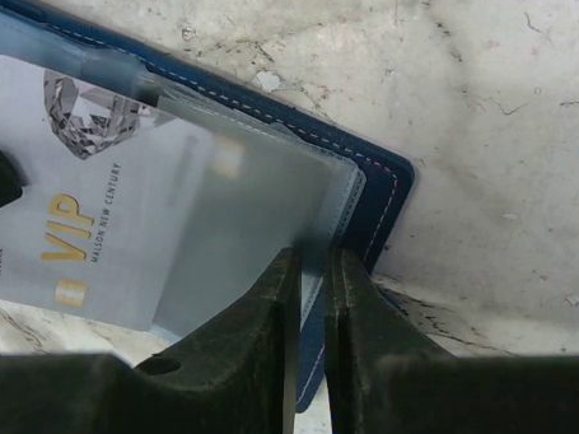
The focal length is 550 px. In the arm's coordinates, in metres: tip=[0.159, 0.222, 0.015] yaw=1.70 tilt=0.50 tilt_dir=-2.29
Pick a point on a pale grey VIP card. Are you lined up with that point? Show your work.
Pale grey VIP card: pixel (80, 243)
Going straight down, the gripper lands at: (324, 246)
Error right in the picture ≈ -0.068 m
Error up in the picture ≈ -0.001 m
Picture right, in the arm's axes = (cos(yaw), sin(yaw)) = (cos(1.70), sin(1.70)) = (-0.129, 0.992)
Picture up, in the arm's axes = (-sin(yaw), cos(yaw)) = (-0.992, -0.129)
Move = error right × picture right + error up × picture up = -0.068 × (-0.129, 0.992) + (-0.001) × (-0.992, -0.129) = (0.010, -0.067) m
Goal = tip + move = (0.159, 0.222) + (0.010, -0.067) = (0.169, 0.155) m
Length of the move = √(0.010² + (-0.067)²) = 0.068 m
Lined up (within 0.02 m)? 0.068 ≥ 0.02, so no
